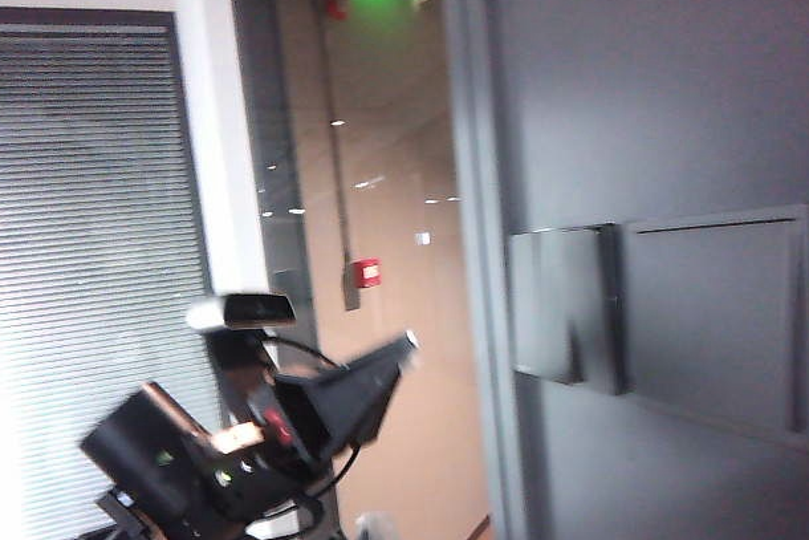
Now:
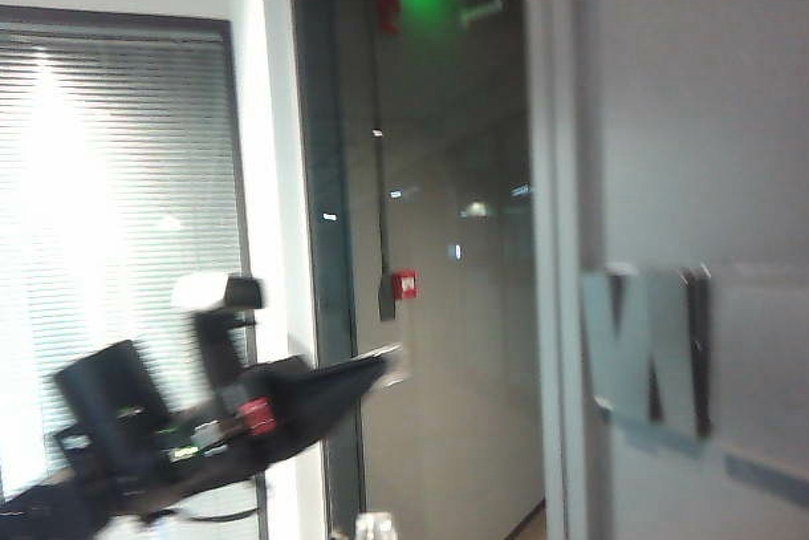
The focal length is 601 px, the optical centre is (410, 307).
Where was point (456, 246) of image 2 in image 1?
[424, 232]
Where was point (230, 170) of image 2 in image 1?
[182, 168]
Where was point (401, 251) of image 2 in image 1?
[366, 240]
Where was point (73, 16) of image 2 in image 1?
[10, 16]
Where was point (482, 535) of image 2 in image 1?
[464, 520]
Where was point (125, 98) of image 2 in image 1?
[68, 98]
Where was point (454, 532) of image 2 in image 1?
[435, 520]
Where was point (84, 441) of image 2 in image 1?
moved
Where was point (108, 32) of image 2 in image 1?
[47, 31]
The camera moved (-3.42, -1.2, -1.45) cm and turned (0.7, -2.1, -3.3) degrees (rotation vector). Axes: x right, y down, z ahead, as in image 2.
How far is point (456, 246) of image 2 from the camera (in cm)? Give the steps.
Match in image 1: (424, 232)
Lens distortion: small
With the camera's turn undone = (424, 232) rotated by (-0.7, 2.1, 3.3) degrees = (450, 241)
Shift in x = 450 - 456 = -6 px, too small to triangulate
Depth ≈ 214.1 cm
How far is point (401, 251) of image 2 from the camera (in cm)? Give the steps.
Match in image 1: (366, 240)
Lens distortion: small
With the camera's turn undone = (366, 240) rotated by (-0.7, 2.1, 3.3) degrees = (392, 246)
Shift in x = 392 - 401 = -9 px, too small to triangulate
Depth ≈ 194.7 cm
